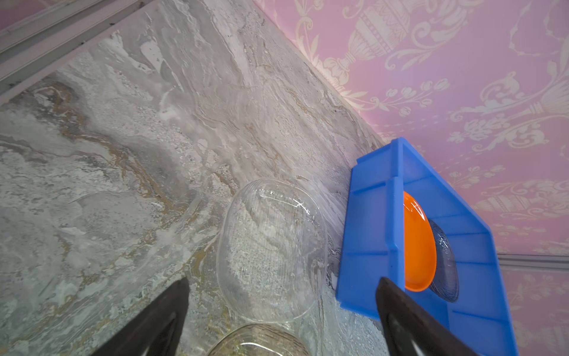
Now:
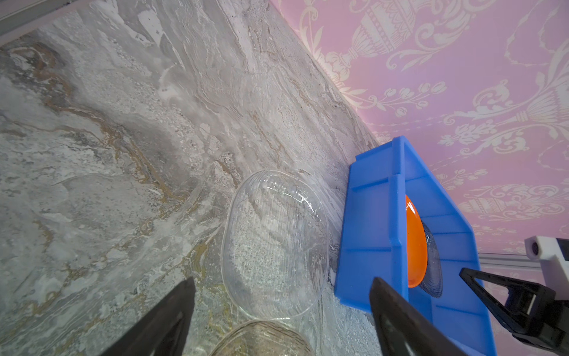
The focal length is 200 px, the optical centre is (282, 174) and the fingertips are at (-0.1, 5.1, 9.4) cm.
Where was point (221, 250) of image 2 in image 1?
[217, 255]
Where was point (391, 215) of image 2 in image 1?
[387, 218]
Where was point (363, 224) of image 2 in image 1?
[362, 228]
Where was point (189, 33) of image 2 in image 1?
[187, 57]
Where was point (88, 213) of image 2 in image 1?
[99, 226]
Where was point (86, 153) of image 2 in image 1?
[96, 174]
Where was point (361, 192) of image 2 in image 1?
[362, 195]
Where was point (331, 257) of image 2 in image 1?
[332, 262]
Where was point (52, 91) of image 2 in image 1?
[68, 122]
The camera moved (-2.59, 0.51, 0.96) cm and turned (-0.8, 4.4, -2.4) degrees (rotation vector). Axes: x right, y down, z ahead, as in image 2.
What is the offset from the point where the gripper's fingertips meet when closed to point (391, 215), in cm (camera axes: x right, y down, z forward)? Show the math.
Match in image 1: (387, 218)
Lens distortion: small
With the camera's turn undone = (387, 218) rotated by (0.8, -4.4, 2.4) degrees = (366, 217)
Shift in x = 366 - 391 = -25 px
Pixels from centre = 366 - 282 = 84 px
Depth = (focal length × move right - pixels from centre × move ahead) / shift = (200 × (-2.59) - 84 × 0.96) / (-25) = (-518 - 80.64) / (-25) = -598.64 / (-25) = 23.9 cm
Right of the camera ≈ 12.9 cm
Down from the camera ≈ 4.6 cm
From the fingertips = (right, down, depth) - fingertips = (12.9, 4.6, 23.9) - (-0.1, 5.1, 9.4) = (13.0, -0.5, 14.5) cm
Between the fingers? no
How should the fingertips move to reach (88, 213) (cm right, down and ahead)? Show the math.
Match in image 1: (99, 226)
Lens distortion: small
With the camera's turn undone = (99, 226) rotated by (0.8, -4.4, 2.4) degrees = (67, 218)
Shift in x = 67 - 88 = -21 px
Pixels from centre = 67 - 282 = -215 px
Depth = (focal length × move right - pixels from centre × move ahead) / shift = (200 × (-2.59) - (-215) × 0.96) / (-21) = (-518 - (-206.4)) / (-21) = -311.6 / (-21) = 14.8 cm
Right of the camera ≈ -14.4 cm
Down from the camera ≈ 2.7 cm
From the fingertips = (right, down, depth) - fingertips = (-14.4, 2.7, 14.8) - (-0.1, 5.1, 9.4) = (-14.3, -2.4, 5.4) cm
Between the fingers? no
